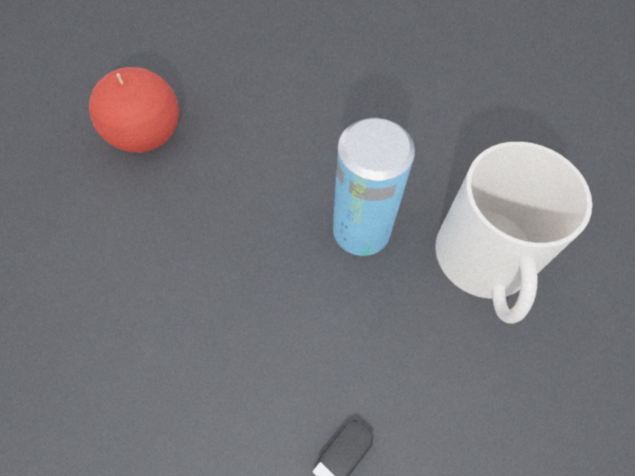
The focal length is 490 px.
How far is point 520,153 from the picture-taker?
0.381 metres

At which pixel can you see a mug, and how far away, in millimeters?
[521,210], 438 millimeters

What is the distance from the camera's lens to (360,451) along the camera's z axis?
366 mm

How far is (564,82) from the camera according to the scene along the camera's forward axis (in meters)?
0.538

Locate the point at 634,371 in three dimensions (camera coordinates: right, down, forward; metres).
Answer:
(0.257, 0.108, 0.403)

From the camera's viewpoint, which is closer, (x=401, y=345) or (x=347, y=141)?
(x=347, y=141)

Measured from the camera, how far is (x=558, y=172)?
1.234ft

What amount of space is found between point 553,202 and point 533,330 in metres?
0.109

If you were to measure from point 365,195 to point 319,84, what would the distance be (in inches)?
9.26

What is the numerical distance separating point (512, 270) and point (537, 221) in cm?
7.9

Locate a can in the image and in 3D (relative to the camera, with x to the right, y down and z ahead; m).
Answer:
(370, 183), at (0.036, -0.037, 0.334)

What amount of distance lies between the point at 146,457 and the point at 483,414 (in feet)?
0.848

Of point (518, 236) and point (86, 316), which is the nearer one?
point (86, 316)

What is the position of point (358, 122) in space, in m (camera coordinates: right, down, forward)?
(0.029, -0.082, 0.346)

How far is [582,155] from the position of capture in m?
0.496

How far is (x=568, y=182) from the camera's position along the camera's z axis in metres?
0.372

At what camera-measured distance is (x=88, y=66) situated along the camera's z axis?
548 mm

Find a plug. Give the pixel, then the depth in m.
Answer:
(344, 454), 0.366 m

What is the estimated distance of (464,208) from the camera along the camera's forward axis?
363 millimetres

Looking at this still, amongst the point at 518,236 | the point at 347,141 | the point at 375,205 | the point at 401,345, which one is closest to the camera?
the point at 347,141
